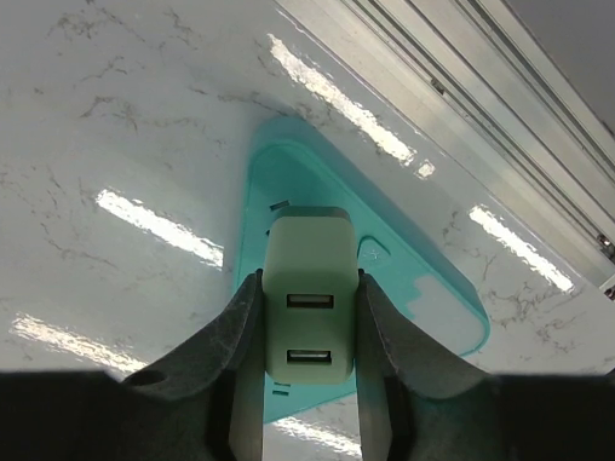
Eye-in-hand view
If I drag the cream plastic two-port USB plug straight toward the teal triangular plastic power strip, which way does it move in the image, right or left?
right

Imagine showing someone this image flipped left-to-right; which object would they see farther left, the cream plastic two-port USB plug or the teal triangular plastic power strip?
the teal triangular plastic power strip

Sorting items by how far they are from the camera, closest first, does the teal triangular plastic power strip come after the cream plastic two-port USB plug?
yes

